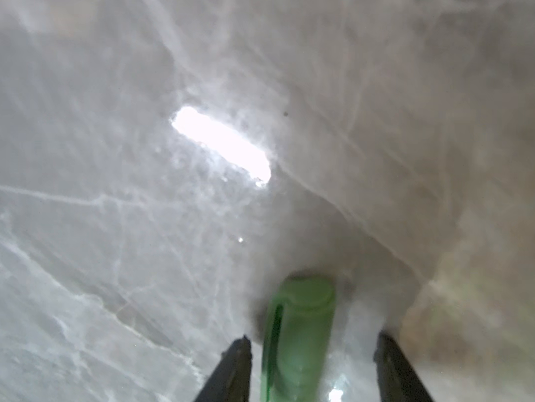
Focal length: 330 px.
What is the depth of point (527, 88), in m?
0.06
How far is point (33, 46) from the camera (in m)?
0.07
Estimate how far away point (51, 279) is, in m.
0.10
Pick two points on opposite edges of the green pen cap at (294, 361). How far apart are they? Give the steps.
Real span ~ 1.7 cm
Edge pixels: (262, 355), (322, 367)
Apparent span = sqrt((322 - 262)**2 + (367 - 355)**2) = 61 px
